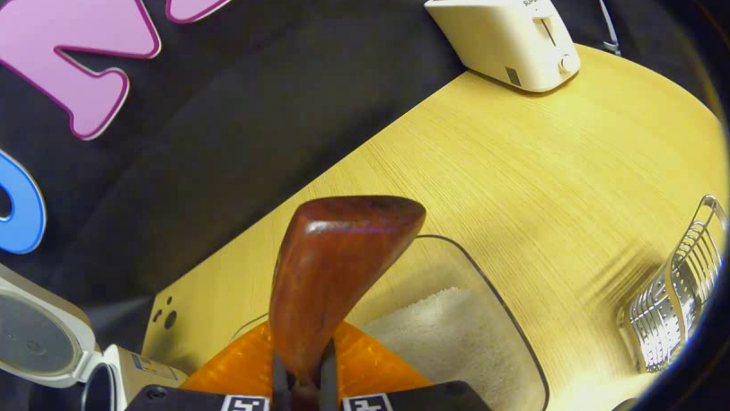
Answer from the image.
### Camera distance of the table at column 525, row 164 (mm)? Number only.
287

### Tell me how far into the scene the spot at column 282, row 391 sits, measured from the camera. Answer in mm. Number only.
75

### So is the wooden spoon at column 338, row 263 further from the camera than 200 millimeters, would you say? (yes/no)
No.

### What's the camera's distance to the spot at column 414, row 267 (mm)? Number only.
294

